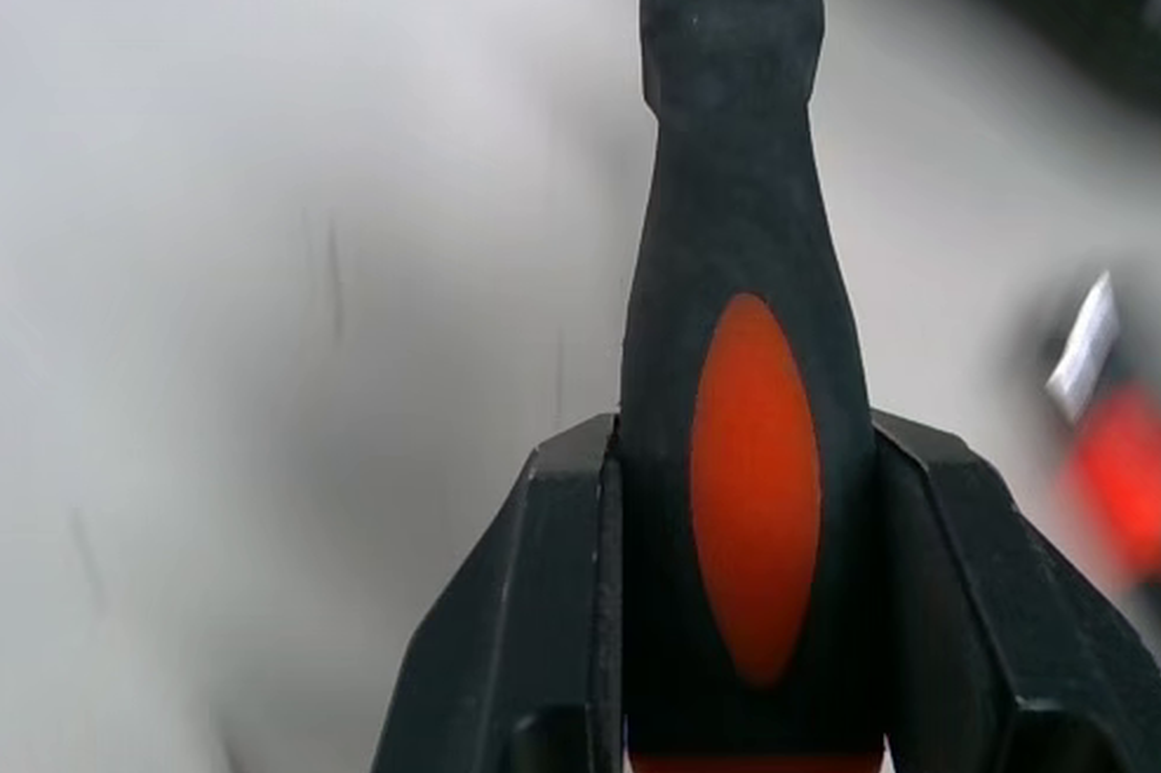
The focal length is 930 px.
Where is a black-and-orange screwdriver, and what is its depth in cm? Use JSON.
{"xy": [746, 435], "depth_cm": 7.6}
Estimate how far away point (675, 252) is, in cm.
8.2
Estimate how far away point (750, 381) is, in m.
0.077
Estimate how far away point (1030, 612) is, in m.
0.062
